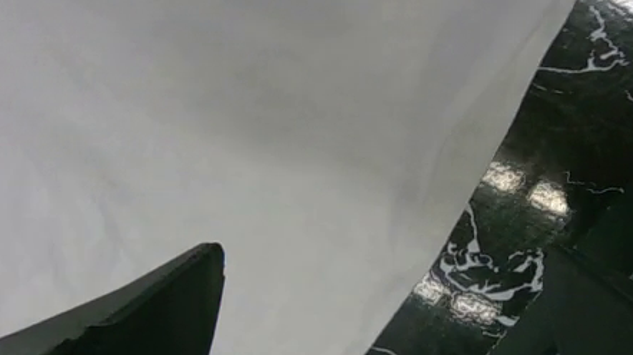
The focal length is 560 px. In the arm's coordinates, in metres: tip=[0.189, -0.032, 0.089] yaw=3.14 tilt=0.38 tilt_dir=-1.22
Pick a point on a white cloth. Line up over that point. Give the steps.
White cloth: at (265, 45)
Going straight down, the gripper lands at: (411, 134)
Error right in the picture ~ -0.054 m
Error up in the picture ~ 0.035 m
Picture right, in the arm's axes = (cos(yaw), sin(yaw)) = (cos(3.14), sin(3.14)) = (-1.000, 0.002)
Picture up, in the arm's axes = (-sin(yaw), cos(yaw)) = (-0.002, -1.000)
Move = error right * picture right + error up * picture up = -0.054 * (-1.000, 0.002) + 0.035 * (-0.002, -1.000) = (0.054, -0.035) m
Target = tip + move = (0.189, -0.032) + (0.054, -0.035) = (0.243, -0.067) m
Distance to move = sqrt(0.054**2 + (-0.035)**2) = 0.064 m
Lined up already (within 0.02 m)? 0.064 >= 0.02, so no
